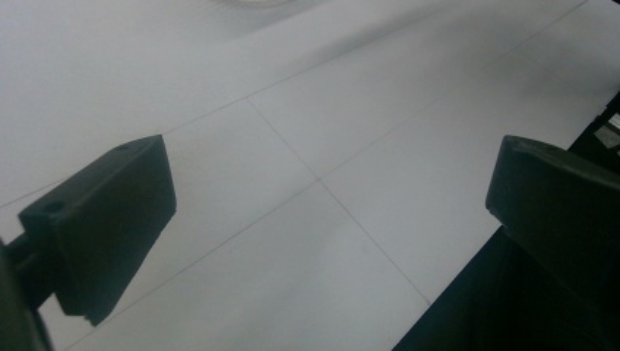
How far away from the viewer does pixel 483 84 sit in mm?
317

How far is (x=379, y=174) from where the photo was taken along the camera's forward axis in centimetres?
24.0

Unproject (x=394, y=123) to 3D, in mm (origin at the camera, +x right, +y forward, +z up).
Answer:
(71, 269, 44)

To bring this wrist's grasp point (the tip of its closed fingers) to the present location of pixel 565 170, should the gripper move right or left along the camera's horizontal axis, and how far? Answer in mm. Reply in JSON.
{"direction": "right", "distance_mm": 48}

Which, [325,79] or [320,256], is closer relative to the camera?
[320,256]

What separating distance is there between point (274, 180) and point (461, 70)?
0.23m

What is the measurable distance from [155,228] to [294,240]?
129 millimetres

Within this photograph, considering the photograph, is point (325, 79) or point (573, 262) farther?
point (325, 79)

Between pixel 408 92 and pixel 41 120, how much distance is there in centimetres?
28.8

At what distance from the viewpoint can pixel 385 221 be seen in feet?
0.72

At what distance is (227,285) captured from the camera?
0.597 ft

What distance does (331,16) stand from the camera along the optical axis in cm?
33.2

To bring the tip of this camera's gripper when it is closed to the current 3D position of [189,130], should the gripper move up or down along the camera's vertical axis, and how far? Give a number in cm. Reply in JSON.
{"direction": "up", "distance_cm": 2.8}

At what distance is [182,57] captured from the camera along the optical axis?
10.53 inches

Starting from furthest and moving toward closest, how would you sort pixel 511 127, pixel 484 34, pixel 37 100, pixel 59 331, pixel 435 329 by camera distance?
pixel 484 34, pixel 511 127, pixel 37 100, pixel 435 329, pixel 59 331

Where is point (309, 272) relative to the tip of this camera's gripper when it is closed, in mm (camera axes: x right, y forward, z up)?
(-5, 86, -64)

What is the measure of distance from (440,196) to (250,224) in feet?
0.47

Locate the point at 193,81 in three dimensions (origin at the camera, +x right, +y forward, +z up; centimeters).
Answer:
(-9.4, 25.6, 7.7)

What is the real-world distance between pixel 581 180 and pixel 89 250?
3.80 inches

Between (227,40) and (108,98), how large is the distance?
4.45 inches

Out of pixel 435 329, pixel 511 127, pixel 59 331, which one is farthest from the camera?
pixel 511 127

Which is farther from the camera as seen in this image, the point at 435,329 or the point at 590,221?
the point at 435,329

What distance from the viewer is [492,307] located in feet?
0.66

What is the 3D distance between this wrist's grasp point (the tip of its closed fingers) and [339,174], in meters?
0.13

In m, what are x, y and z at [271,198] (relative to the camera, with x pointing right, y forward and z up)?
(-0.026, 0.215, -0.015)

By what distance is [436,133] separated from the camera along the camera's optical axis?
0.27m

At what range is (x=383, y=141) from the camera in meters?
0.26
